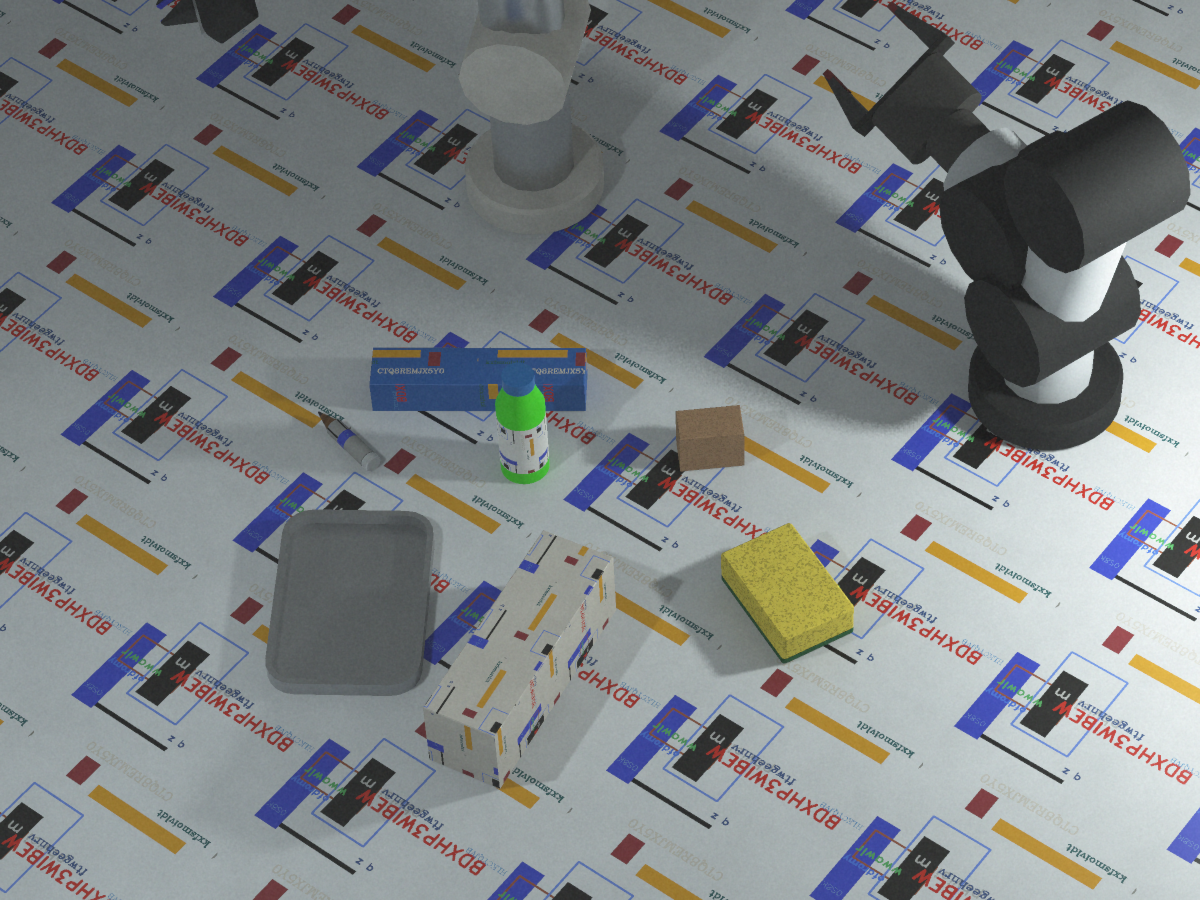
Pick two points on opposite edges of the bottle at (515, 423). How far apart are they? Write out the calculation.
Actual size ≈ 4.5 cm
Edges: (497, 425), (546, 421)
Apparent size = √((546 - 497)² + (425 - 421)²) = 49 px
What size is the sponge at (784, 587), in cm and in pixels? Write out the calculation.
Actual size ≈ 11.8 cm
Edges: (750, 541), (825, 644)
Apparent size = √((825 - 750)² + (644 - 541)²) = 127 px
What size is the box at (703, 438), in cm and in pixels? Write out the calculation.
Actual size ≈ 6.2 cm
Edges: (676, 441), (743, 435)
Apparent size = √((743 - 676)² + (441 - 435)²) = 67 px
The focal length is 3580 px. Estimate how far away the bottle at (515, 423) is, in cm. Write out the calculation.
Distance = focal length · actual size / apparent size = 3580 · 4.5 / 49 = 328.8 cm
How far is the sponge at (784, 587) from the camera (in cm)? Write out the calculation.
Distance = focal length · actual size / apparent size = 3580 · 11.8 / 127 = 332.6 cm
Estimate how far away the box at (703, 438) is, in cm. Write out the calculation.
Distance = focal length · actual size / apparent size = 3580 · 6.2 / 67 = 331.3 cm
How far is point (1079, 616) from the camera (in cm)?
321.0
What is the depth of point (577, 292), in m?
3.485
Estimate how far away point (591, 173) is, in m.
3.539
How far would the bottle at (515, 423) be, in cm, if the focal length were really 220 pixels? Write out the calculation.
Distance = focal length · actual size / apparent size = 220 · 4.5 / 49 = 20.2 cm
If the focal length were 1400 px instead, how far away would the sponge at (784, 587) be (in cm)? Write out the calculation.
Distance = focal length · actual size / apparent size = 1400 · 11.8 / 127 = 130.1 cm
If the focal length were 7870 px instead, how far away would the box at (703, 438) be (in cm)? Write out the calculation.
Distance = focal length · actual size / apparent size = 7870 · 6.2 / 67 = 728.3 cm
